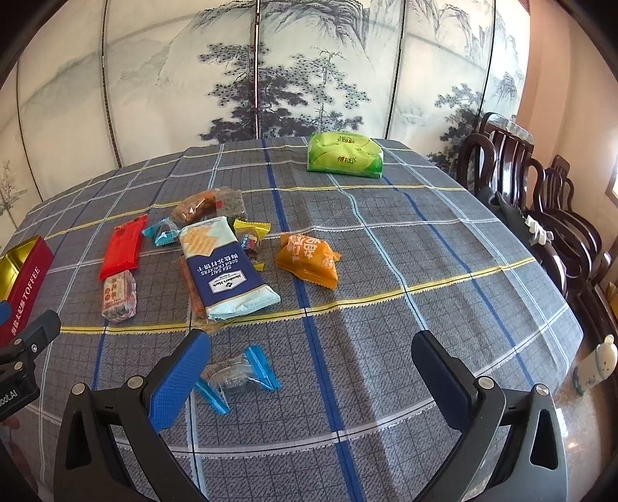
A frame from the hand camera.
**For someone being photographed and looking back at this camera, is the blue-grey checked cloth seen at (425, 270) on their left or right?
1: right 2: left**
2

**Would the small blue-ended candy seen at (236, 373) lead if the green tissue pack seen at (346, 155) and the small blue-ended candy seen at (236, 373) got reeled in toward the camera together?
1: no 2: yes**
2

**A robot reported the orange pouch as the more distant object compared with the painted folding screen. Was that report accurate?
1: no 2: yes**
1

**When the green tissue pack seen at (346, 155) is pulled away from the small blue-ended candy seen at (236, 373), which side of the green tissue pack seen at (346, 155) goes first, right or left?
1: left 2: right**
2

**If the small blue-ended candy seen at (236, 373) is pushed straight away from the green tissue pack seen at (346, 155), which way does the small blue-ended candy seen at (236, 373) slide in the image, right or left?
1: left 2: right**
1

